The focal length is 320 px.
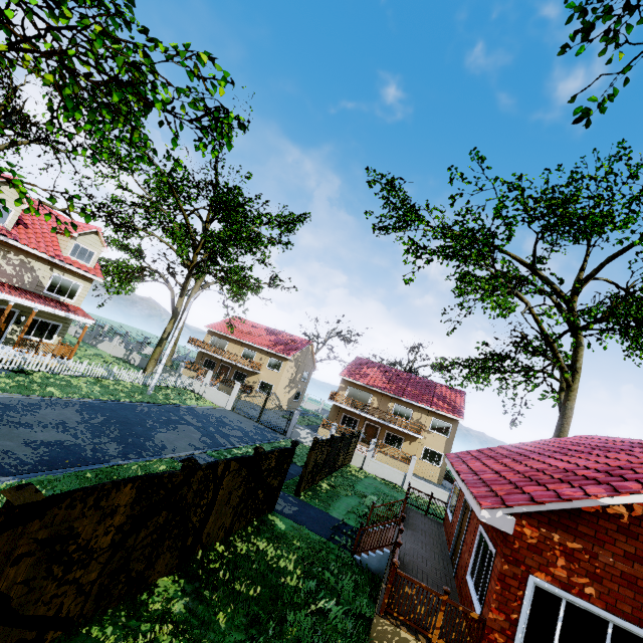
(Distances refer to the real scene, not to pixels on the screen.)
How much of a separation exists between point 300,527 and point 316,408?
4555cm

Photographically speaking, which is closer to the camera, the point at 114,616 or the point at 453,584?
the point at 114,616

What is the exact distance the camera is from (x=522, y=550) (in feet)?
21.5

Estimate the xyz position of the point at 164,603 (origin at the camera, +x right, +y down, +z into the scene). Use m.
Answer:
(-3.05, 5.46, 6.23)

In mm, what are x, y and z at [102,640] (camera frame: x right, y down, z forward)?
(-3486, 5089, 5129)

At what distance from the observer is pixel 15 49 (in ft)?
10.4

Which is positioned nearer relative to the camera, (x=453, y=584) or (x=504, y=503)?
(x=504, y=503)

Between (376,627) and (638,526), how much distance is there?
5.60 m

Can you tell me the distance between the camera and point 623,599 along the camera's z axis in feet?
19.5

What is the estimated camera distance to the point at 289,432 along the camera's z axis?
88.0 ft

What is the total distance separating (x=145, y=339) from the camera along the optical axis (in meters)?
46.2

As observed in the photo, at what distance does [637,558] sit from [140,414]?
65.9 feet

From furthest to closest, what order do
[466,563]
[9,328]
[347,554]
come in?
[9,328]
[347,554]
[466,563]

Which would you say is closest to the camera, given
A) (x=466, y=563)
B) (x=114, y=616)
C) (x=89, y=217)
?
(x=89, y=217)

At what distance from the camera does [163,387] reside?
1047 inches

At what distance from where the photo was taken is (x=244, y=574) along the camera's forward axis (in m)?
7.75

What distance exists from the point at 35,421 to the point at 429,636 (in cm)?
1460

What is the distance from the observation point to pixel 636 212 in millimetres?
22375

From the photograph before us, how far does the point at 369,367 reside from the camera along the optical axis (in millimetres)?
39656

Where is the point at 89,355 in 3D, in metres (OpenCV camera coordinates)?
(-20.36, 2.96, 28.27)

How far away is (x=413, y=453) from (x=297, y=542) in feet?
84.2

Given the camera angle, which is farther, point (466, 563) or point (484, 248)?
point (484, 248)

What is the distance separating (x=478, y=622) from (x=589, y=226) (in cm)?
2573
